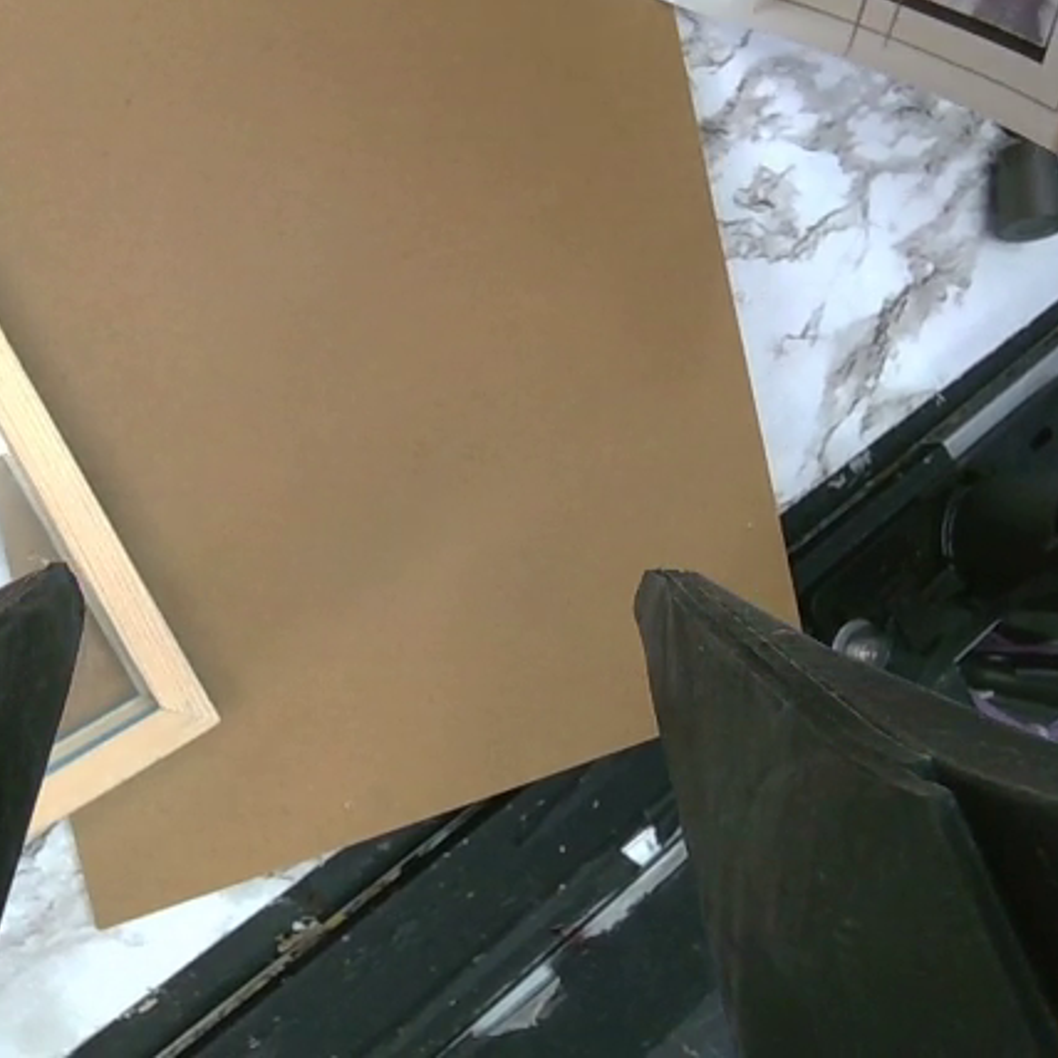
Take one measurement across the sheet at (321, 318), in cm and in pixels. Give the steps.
Physical size ~ 28.1 cm
Edges: (35, 385), (715, 226)
Apparent size = sqrt((715 - 35)**2 + (385 - 226)**2) = 698 px
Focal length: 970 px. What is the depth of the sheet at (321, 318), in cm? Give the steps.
Depth = focal length * physical size / apparent size = 970 * 28.1 / 698 = 39.1 cm
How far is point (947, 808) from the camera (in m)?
0.068
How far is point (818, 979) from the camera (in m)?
0.089
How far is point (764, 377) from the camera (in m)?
0.422
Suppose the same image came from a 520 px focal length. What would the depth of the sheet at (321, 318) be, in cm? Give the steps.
Depth = focal length * physical size / apparent size = 520 * 28.1 / 698 = 20.9 cm
